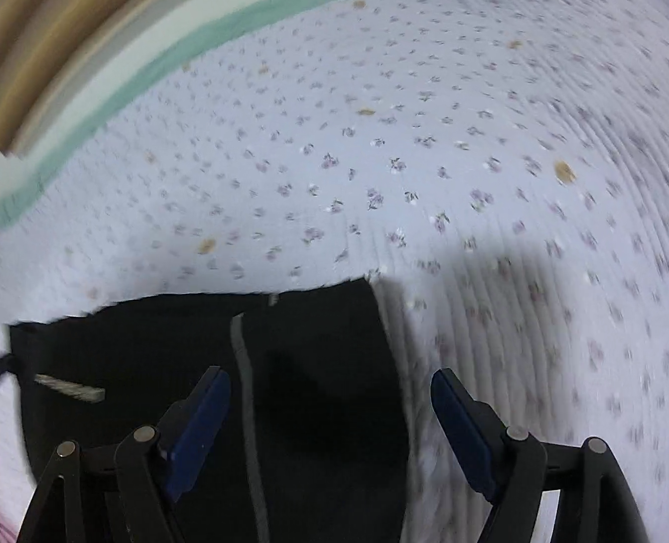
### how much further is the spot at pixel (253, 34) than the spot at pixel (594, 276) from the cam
~10.3 inches

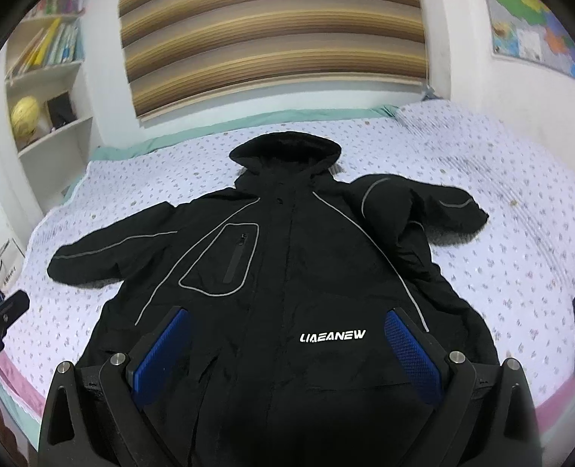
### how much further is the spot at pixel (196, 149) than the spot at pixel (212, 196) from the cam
~12.5 inches

